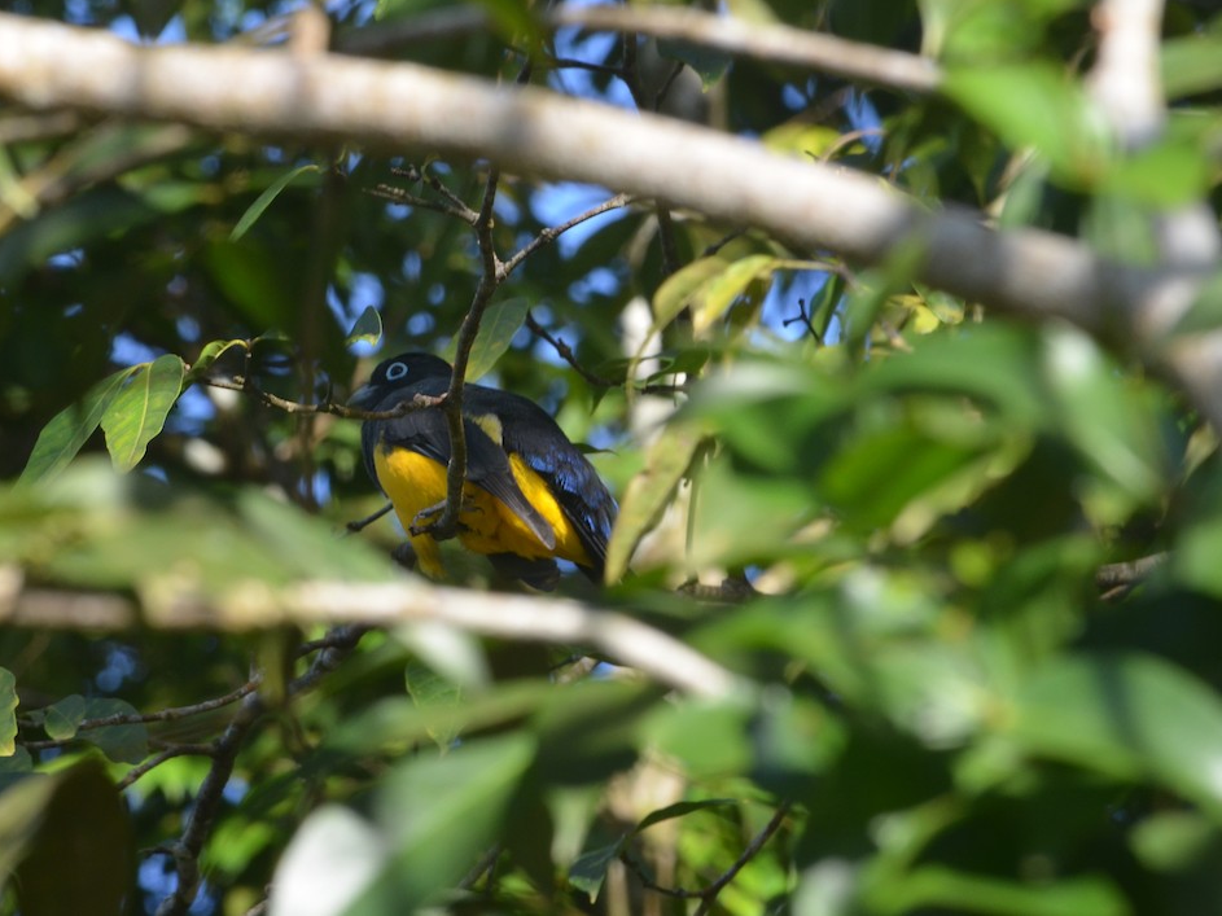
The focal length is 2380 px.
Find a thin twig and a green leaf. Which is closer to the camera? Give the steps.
Thin twig: pixel (460, 363), depth ≈ 139.4 cm
Green leaf: pixel (1106, 419), depth ≈ 89.4 cm
Depths: 89.4 < 139.4
Answer: green leaf
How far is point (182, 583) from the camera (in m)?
0.911
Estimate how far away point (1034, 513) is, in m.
1.012
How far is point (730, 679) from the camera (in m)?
0.924
